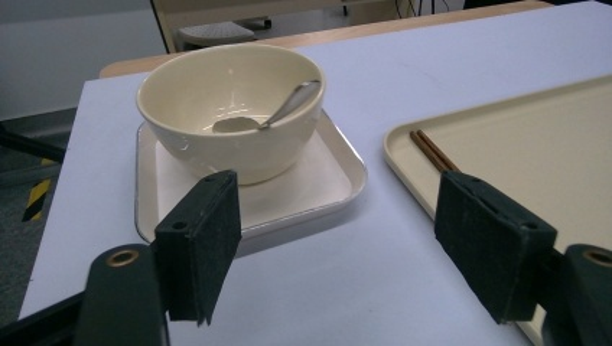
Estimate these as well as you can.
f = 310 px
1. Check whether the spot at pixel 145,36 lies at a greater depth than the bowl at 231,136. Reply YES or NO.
YES
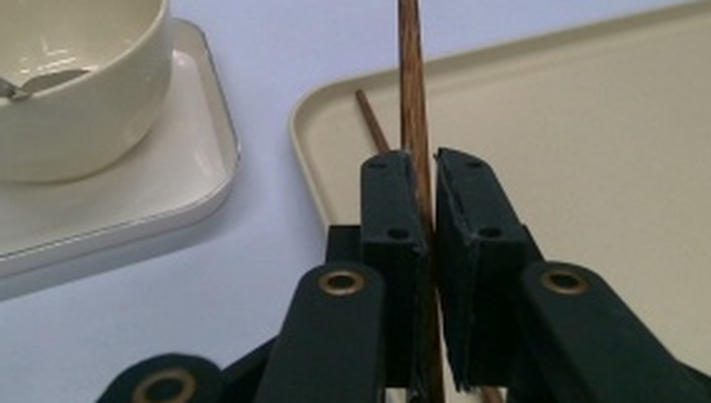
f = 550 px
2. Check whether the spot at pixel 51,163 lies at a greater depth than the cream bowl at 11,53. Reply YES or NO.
NO
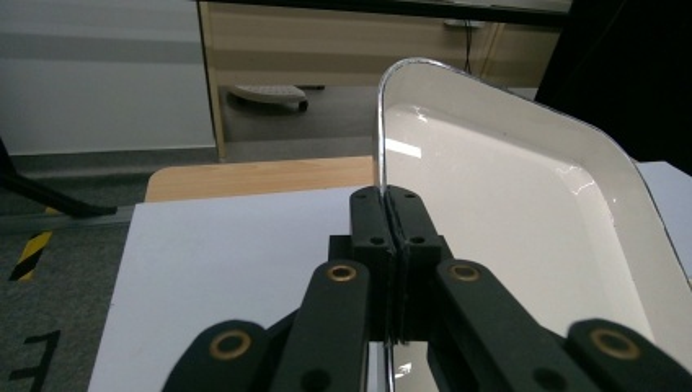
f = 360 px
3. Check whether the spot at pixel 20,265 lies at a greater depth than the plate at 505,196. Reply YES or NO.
YES
